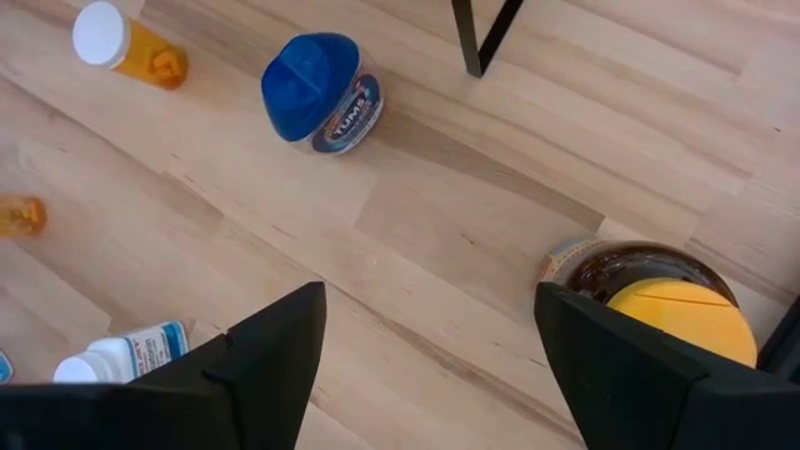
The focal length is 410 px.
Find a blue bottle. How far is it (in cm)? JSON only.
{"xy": [320, 85], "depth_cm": 22.5}
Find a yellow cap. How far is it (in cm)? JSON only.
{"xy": [679, 306], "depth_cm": 14.2}
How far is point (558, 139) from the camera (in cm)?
27.7
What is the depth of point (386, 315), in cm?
30.5
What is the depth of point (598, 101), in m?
0.271
